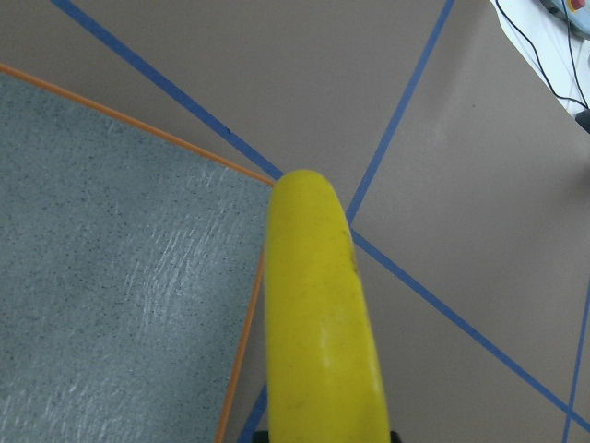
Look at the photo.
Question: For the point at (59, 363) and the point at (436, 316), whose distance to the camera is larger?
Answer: The point at (436, 316).

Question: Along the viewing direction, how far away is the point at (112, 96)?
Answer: 12.2 inches.

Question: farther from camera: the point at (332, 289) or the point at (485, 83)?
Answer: The point at (485, 83).

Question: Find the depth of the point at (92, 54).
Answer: 12.1 inches.

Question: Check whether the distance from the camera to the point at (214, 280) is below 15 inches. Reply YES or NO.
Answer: YES.

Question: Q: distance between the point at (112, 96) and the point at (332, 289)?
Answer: 9.8 inches.

